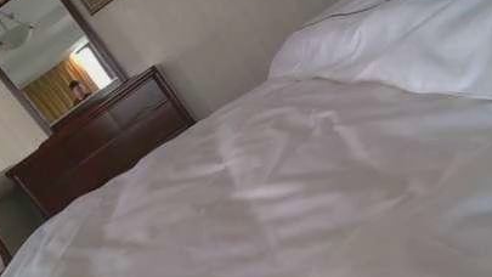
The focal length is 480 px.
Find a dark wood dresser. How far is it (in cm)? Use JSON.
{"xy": [102, 142], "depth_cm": 302.8}
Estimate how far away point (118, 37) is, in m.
3.277
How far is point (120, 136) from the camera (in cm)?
303.3
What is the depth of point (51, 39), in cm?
319.7
